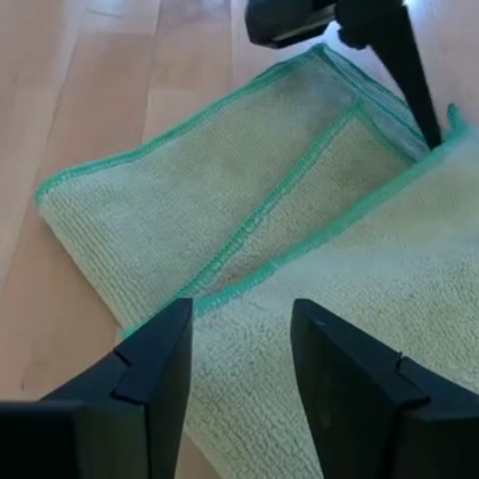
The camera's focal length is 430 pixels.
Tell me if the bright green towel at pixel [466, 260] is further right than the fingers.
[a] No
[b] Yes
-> [b] Yes
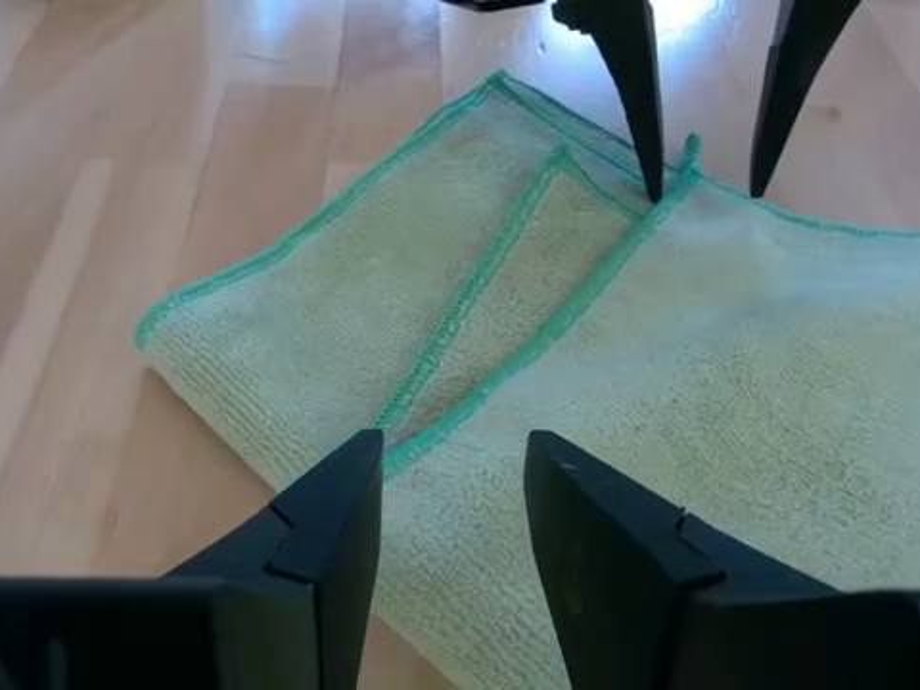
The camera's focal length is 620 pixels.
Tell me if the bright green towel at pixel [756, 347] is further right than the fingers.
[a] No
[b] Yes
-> [b] Yes
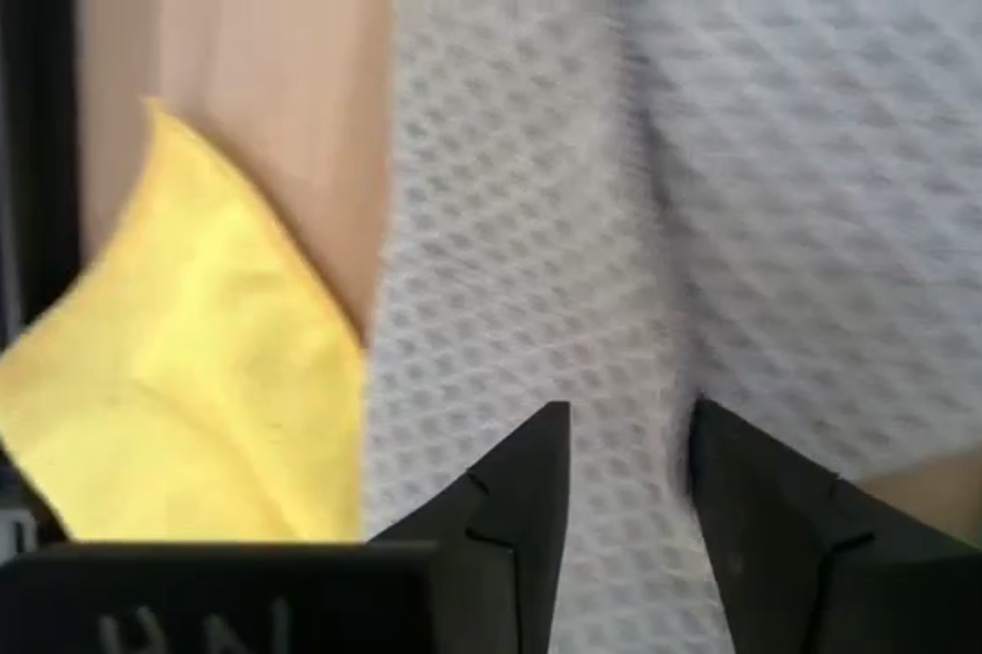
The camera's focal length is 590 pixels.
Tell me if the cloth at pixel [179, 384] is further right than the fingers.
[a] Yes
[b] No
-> [b] No
